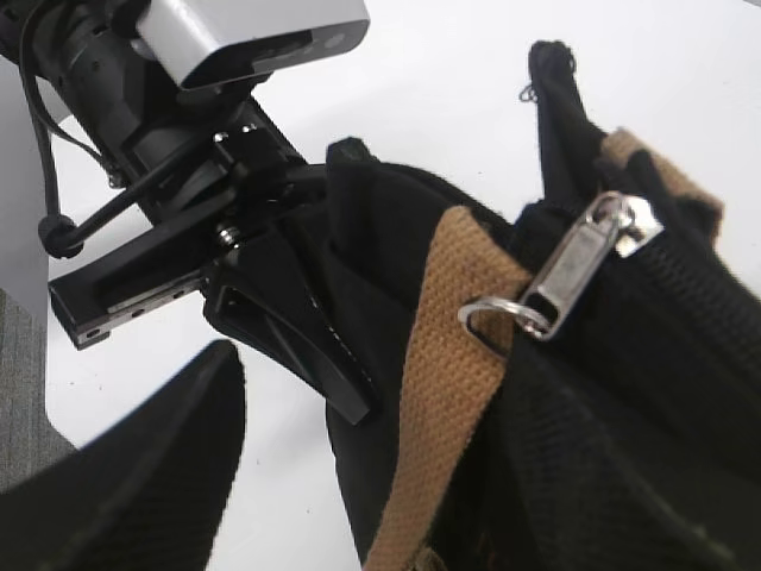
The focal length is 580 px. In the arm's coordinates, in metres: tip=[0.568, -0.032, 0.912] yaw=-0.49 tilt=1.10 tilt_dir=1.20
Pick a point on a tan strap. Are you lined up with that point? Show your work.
Tan strap: at (447, 356)
Spot straight below the gripper: (418, 472)
Error right in the picture ≈ 0.014 m
Error up in the picture ≈ 0.021 m
Picture right, in the arm's axes = (cos(yaw), sin(yaw)) = (cos(-0.49), sin(-0.49)) = (0.882, -0.471)
Picture up, in the arm's axes = (-sin(yaw), cos(yaw)) = (0.471, 0.882)
Move = error right × picture right + error up × picture up = 0.014 × (0.882, -0.471) + 0.021 × (0.471, 0.882) = (0.022, 0.012) m
Goal = tip + move = (0.568, -0.032) + (0.022, 0.012) = (0.590, -0.020) m
Length of the move = √(0.022² + 0.012²) = 0.025 m
Lined up (within 0.02 m)? 0.025 ≥ 0.02, so no
